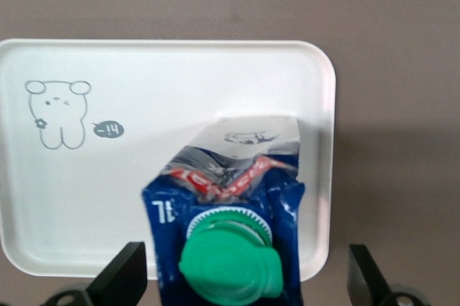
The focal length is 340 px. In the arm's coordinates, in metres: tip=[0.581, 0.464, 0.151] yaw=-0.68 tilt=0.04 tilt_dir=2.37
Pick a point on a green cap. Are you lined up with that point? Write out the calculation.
Green cap: pixel (230, 263)
Spot straight below the gripper: (250, 253)
Error right in the picture ≈ -0.001 m
Error up in the picture ≈ 0.020 m (as if seen from straight overhead; perspective puts the point's pixel below the landing spot)
Picture right, in the arm's axes = (cos(yaw), sin(yaw)) = (cos(-0.68), sin(-0.68)) = (0.778, -0.629)
Picture up, in the arm's axes = (-sin(yaw), cos(yaw)) = (0.629, 0.778)
Move = error right × picture right + error up × picture up = -0.001 × (0.778, -0.629) + 0.020 × (0.629, 0.778) = (0.012, 0.016) m
New position = tip + move = (0.581, 0.464) + (0.012, 0.016) = (0.593, 0.480) m
Length of the move = √(0.012² + 0.016²) = 0.02000 m
Lined up (within 0.02 m)? 0.02000 ≥ 0.02, so no
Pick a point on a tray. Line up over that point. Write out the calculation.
Tray: pixel (73, 167)
Spot straight below the gripper: (250, 253)
Error right in the picture ≈ -0.180 m
Error up in the picture ≈ 0.008 m
Picture right, in the arm's axes = (cos(yaw), sin(yaw)) = (cos(-0.68), sin(-0.68)) = (0.778, -0.629)
Picture up, in the arm's axes = (-sin(yaw), cos(yaw)) = (0.629, 0.778)
Move = error right × picture right + error up × picture up = -0.180 × (0.778, -0.629) + 0.008 × (0.629, 0.778) = (-0.135, 0.119) m
New position = tip + move = (0.581, 0.464) + (-0.135, 0.119) = (0.446, 0.583) m
Length of the move = √((-0.135)² + 0.119²) = 0.180 m
Lined up before the move (within 0.02 m)? 0.180 ≥ 0.02, so no
